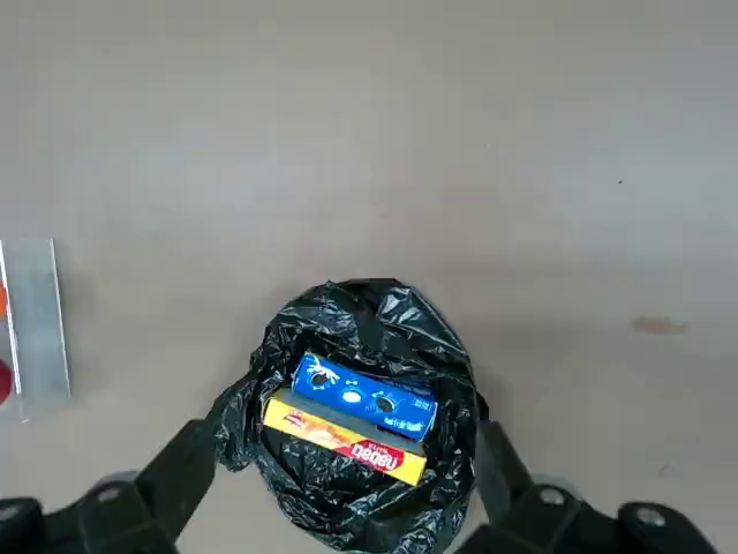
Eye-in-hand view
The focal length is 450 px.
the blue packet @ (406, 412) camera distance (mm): 551
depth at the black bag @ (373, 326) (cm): 49.6
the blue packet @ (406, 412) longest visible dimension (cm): 18.0
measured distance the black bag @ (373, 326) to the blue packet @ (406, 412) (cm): 13.1
